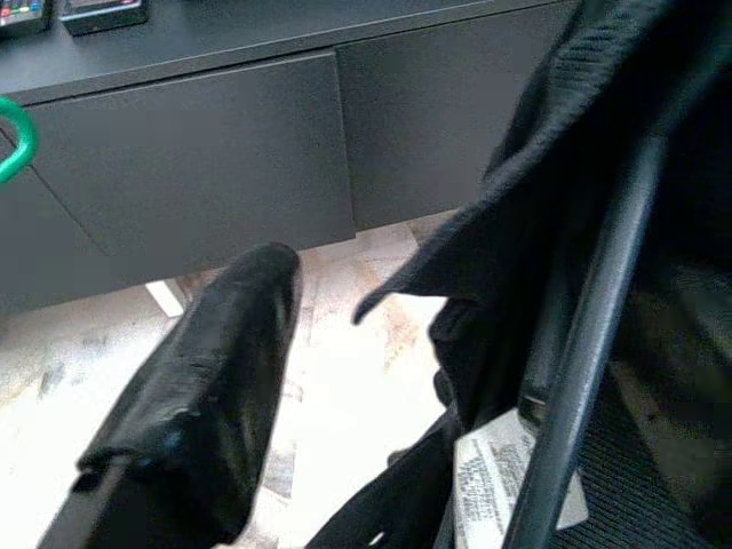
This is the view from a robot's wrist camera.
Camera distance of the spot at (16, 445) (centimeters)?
I'd say 82.6 cm.

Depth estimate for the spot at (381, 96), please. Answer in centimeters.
Somewhere near 54.8 cm.

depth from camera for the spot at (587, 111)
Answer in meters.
That's 0.061 m.

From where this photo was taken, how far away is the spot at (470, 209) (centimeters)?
It's about 6.3 cm away.

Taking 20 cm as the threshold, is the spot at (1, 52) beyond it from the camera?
yep

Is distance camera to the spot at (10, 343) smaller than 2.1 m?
yep

